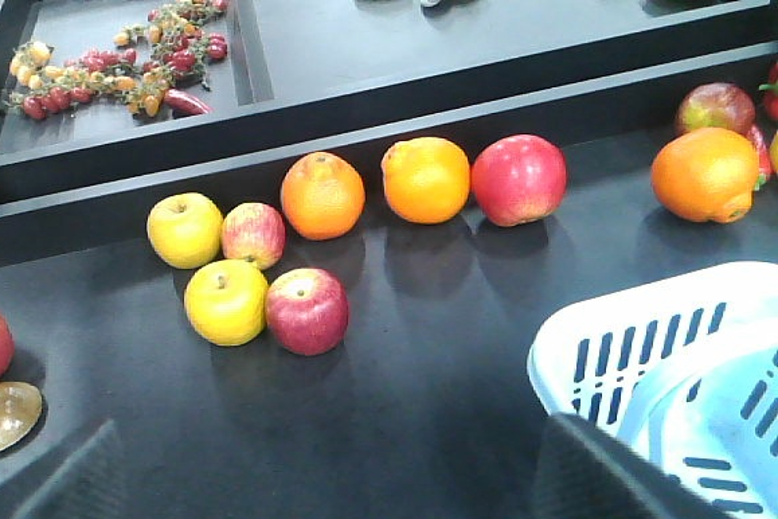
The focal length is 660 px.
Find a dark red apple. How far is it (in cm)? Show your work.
Pixel: (519, 174)
Opposite edges: (508, 138), (530, 219)
Size in pixels = √((530 - 508)² + (219 - 138)²) = 84 px
Actual size ≈ 8.4 cm
Distance from the camera = focal length · actual size / size in pixels = 660 · 8.4 / 84 = 66.0 cm
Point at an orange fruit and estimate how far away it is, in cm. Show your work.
Pixel: (707, 168)
Opposite edges: (705, 128), (705, 221)
Size in pixels = 221 - 128 = 93 px
Actual size ≈ 8.9 cm
Distance from the camera = focal length · actual size / size in pixels = 660 · 8.9 / 93 = 63.2 cm
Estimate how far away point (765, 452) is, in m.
0.485
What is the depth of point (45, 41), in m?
1.194
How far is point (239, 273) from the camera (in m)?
0.622
